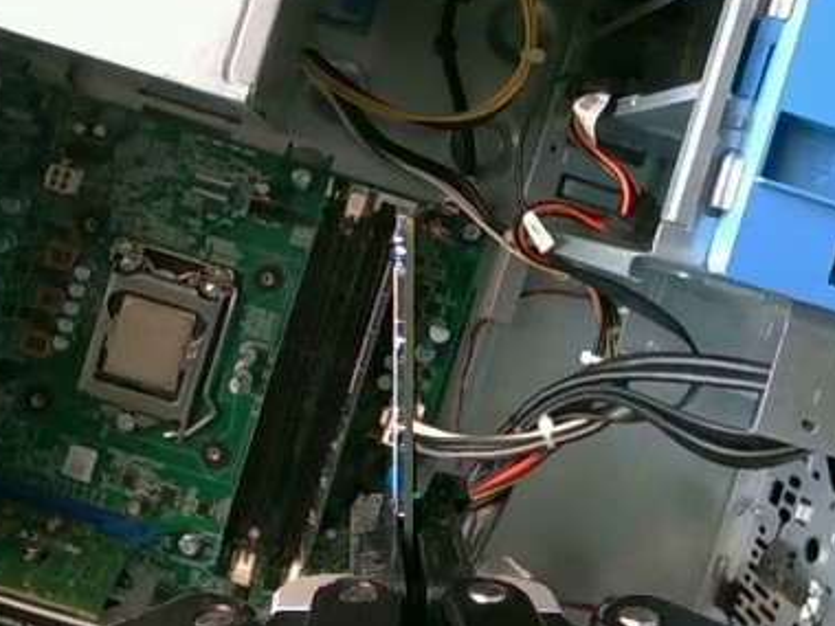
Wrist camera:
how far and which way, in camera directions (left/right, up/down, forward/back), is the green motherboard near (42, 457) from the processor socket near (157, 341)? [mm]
Left 48 mm / down 49 mm / forward 5 mm.
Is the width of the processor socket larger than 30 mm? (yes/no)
Yes.
